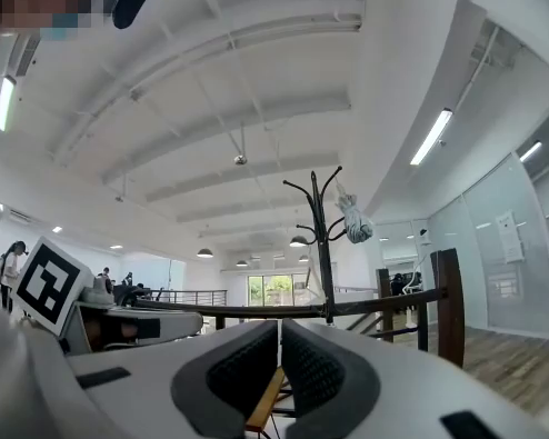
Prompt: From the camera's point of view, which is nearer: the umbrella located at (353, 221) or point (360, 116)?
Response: The umbrella located at (353, 221)

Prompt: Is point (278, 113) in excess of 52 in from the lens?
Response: Yes

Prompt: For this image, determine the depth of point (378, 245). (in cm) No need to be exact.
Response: 340 cm

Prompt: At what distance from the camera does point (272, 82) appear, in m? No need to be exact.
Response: 2.02 m

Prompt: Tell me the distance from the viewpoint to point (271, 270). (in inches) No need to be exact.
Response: 245 in

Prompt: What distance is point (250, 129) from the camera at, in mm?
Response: 2644 mm

